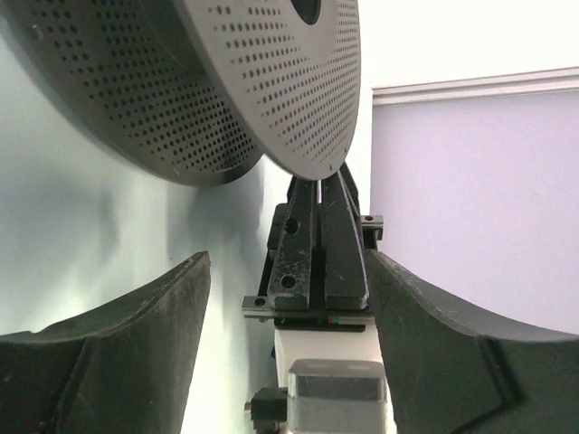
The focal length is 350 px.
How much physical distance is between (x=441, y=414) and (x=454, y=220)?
25.87 inches

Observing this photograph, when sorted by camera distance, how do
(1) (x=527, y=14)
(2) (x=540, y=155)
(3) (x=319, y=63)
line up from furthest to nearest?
1. (2) (x=540, y=155)
2. (1) (x=527, y=14)
3. (3) (x=319, y=63)

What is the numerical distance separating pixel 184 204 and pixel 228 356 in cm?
11.1

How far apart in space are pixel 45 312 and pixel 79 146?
0.207ft

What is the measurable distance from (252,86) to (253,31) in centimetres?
1.7

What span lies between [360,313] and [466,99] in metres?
0.619

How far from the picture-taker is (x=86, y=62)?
131 millimetres

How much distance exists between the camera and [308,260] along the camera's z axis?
0.191m

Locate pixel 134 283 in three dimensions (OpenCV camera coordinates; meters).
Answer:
(-0.073, 0.029, 0.163)

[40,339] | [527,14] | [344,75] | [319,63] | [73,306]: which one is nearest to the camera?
[40,339]

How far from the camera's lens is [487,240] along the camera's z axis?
653 mm

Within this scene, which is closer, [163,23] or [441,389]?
[441,389]

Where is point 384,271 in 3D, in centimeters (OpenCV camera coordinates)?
(3.3, 1.9, 12.7)

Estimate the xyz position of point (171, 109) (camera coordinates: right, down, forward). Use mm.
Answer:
(-59, -53, 171)

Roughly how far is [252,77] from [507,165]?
66.4 centimetres

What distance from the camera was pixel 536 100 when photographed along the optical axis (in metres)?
0.612

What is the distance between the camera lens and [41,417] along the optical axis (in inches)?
2.20

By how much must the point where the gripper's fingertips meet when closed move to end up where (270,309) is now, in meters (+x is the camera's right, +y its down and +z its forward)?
(-0.010, 0.031, 0.042)

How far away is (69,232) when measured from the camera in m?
0.133

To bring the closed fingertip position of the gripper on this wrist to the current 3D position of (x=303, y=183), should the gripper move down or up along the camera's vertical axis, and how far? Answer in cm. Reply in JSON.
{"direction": "up", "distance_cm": 3.9}

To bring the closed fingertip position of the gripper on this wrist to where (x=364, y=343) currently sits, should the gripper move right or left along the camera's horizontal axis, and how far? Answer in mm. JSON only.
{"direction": "right", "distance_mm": 39}

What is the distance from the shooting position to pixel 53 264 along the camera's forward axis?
0.421ft

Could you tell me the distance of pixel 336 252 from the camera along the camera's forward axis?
0.634 feet

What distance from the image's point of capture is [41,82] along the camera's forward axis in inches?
4.81

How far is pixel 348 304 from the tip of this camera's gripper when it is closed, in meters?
0.050

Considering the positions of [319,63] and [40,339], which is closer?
[40,339]

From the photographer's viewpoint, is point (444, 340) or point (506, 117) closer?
point (444, 340)
